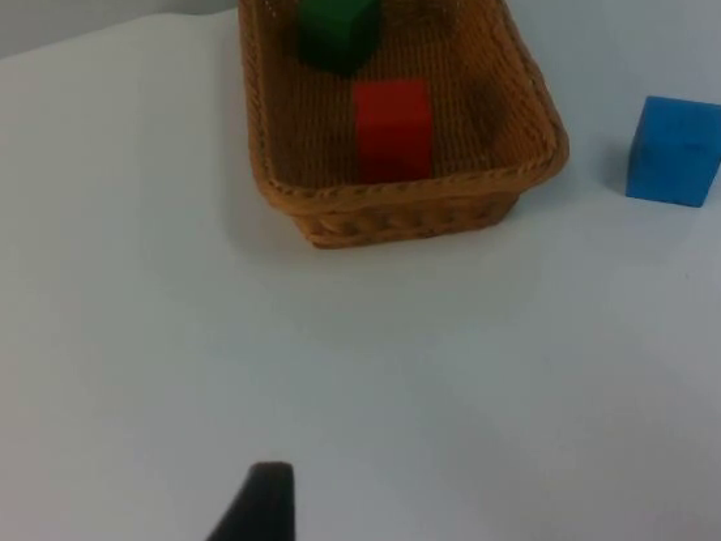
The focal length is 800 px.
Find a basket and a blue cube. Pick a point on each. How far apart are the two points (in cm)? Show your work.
Basket: at (541, 126), depth ≈ 50.5 cm
Blue cube: at (677, 149), depth ≈ 51.3 cm
Difference in the image plane ≈ 8.9 cm
Depth difference = 51.3 - 50.5 = 0.8 cm
Total distance = √(difference in the image plane² + depth difference²) = √(8.9² + 0.8²) = 8.9 cm
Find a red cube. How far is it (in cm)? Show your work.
Pixel: (392, 126)
Edges: (355, 133), (433, 128)
Size in the image = √((433 - 355)² + (133 - 128)²) = 78 px
Real size ≈ 5.1 cm
Depth = focal length × real size / size in the image = 800 × 5.1 / 78 = 52.3 cm
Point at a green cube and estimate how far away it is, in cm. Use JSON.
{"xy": [340, 18], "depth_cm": 60.1}
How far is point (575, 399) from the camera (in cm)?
45.3
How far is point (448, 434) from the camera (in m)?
0.443
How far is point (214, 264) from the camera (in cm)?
53.3
